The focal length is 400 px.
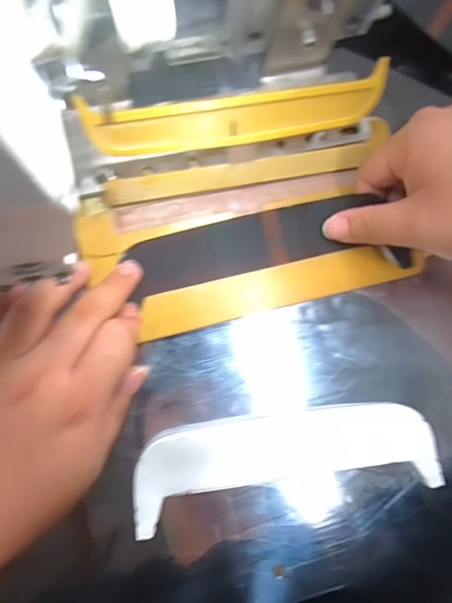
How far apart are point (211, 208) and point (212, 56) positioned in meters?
0.094

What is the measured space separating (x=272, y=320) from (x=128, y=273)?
0.099m

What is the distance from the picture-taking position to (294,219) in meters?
0.269

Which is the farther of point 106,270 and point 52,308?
point 106,270

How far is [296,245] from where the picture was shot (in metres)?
0.275

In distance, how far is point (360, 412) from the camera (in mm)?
269

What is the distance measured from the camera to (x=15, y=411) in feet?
0.612

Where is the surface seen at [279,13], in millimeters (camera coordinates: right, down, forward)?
(30, -162, 224)

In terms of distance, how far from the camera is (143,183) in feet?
0.822

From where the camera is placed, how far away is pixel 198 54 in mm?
248

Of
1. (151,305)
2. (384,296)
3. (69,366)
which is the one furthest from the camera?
(384,296)

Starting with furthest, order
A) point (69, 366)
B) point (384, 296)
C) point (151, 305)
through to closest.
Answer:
point (384, 296) > point (151, 305) > point (69, 366)

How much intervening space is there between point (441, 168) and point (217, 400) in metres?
0.188

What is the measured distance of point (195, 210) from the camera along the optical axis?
10.52 inches

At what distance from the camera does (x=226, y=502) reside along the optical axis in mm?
257

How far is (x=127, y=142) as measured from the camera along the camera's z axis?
23.6 centimetres

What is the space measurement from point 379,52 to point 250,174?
151mm

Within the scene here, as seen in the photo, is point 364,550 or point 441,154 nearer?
point 441,154

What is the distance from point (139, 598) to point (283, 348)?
25.6cm

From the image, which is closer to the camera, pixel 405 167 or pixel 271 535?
pixel 405 167

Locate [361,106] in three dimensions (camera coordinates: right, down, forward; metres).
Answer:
(0.087, -0.125, 0.257)

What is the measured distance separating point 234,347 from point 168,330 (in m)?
0.046

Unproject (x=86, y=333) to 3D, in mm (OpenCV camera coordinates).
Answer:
(-74, 17, 212)
